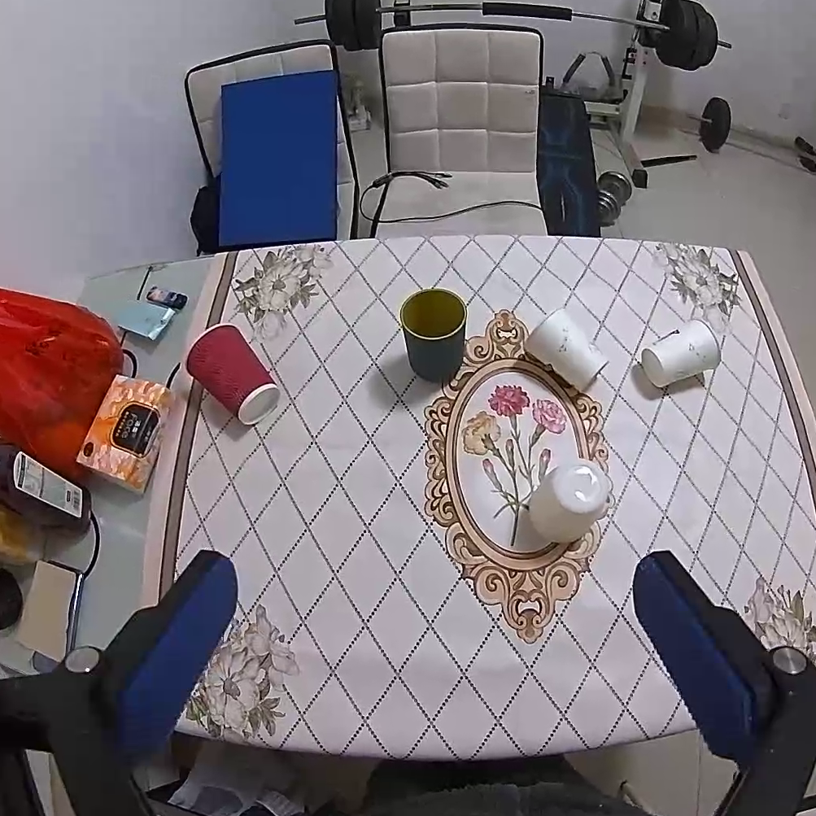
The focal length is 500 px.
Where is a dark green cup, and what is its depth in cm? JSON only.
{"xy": [433, 332], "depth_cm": 56.9}
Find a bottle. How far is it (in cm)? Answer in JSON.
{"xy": [21, 482], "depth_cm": 40.8}
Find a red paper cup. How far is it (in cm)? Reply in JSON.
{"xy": [229, 373], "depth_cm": 54.7}
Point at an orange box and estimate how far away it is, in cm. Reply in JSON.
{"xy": [128, 433], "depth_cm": 53.2}
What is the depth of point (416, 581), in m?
0.50
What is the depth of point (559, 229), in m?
1.57
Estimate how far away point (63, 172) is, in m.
0.62
